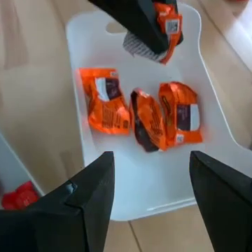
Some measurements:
How far is the candy at pixel (167, 22) from where the picture was taken? A rough figure will do. Write numbers in words.
Answer:
thirteen centimetres
Which way should you move, and how far in each direction, so you point directly at the candy at pixel (167, 22)? A rough figure will do. Write numbers in words.
Answer:
one centimetre right; seven centimetres up
